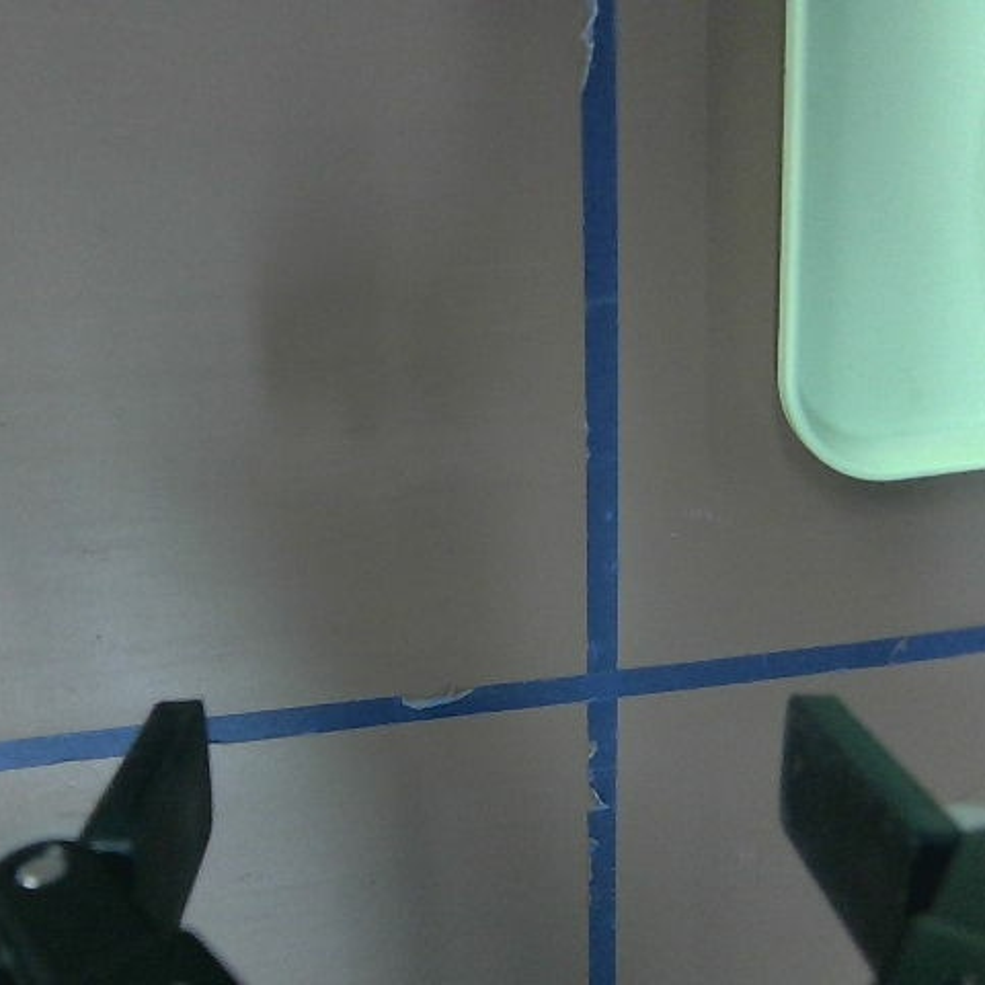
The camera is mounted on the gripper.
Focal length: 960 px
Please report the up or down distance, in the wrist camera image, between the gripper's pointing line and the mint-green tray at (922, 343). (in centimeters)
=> 5.5 centimeters up
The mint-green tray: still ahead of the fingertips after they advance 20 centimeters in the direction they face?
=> no
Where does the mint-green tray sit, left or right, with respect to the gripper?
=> right
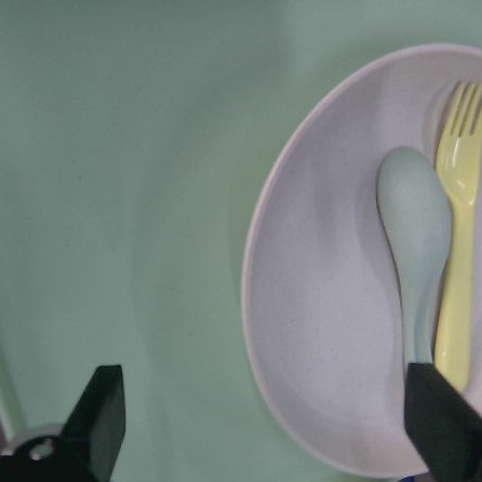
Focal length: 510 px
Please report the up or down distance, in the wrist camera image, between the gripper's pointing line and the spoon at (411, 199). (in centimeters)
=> 4.9 centimeters up
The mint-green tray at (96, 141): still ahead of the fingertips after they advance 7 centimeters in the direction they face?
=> no
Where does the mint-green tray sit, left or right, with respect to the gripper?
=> left
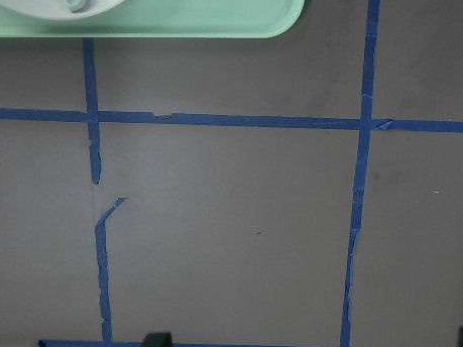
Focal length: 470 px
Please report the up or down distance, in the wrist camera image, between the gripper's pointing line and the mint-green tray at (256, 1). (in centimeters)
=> 17.5 centimeters up
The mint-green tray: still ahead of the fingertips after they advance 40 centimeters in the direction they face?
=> no
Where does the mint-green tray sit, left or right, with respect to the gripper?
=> left
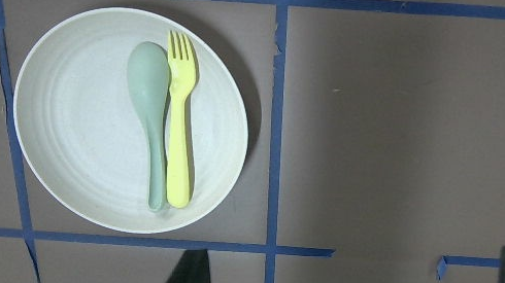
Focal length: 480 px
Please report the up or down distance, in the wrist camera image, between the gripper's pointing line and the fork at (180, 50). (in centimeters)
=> 6.3 centimeters up
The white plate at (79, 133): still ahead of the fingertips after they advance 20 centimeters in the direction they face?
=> yes
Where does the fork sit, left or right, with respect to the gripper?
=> left
